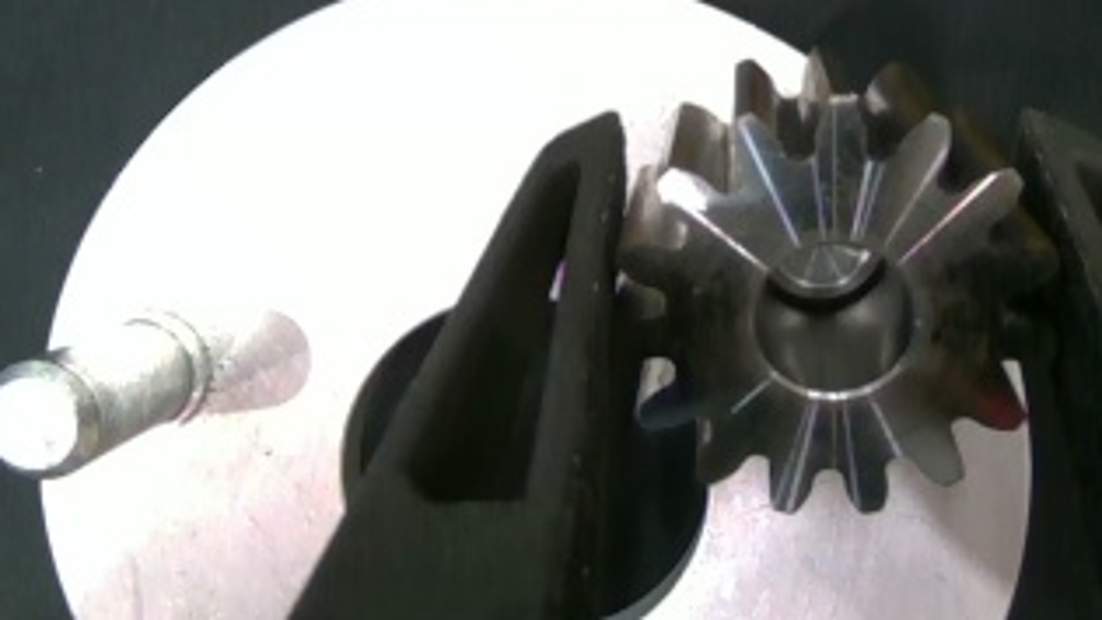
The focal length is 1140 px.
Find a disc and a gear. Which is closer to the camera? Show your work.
Disc: pixel (302, 201), depth: about 15.3 cm
Gear: pixel (830, 271), depth: about 10.4 cm
Compare the depths: 10.4 < 15.3
Answer: gear
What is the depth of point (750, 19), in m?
0.154
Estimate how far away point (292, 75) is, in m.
0.151
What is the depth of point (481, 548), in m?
0.071
